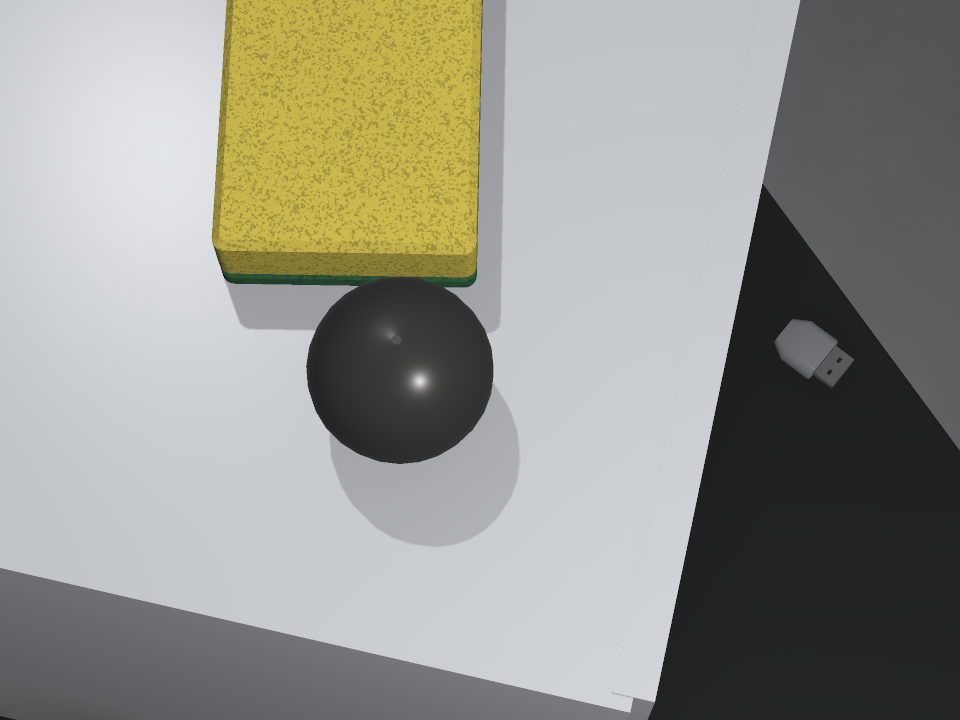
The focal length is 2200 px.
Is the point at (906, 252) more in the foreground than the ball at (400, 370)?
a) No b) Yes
a)
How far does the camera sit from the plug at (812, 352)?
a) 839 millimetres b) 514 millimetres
a)
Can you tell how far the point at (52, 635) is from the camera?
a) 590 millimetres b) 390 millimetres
a)
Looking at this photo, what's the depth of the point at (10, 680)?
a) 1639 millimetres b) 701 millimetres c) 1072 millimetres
b)
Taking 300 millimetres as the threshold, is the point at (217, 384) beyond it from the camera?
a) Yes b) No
a)
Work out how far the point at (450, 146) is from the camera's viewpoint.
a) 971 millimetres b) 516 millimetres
b)
